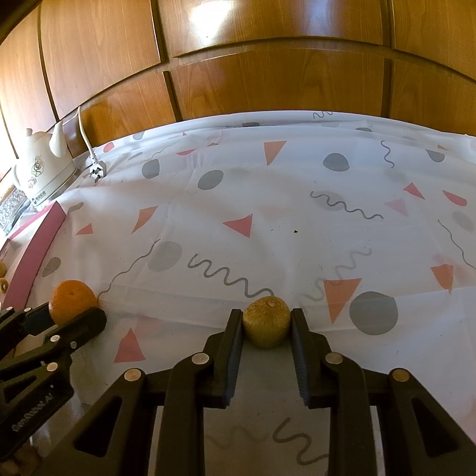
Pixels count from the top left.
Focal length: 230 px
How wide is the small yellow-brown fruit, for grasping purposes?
approx. 23 millimeters
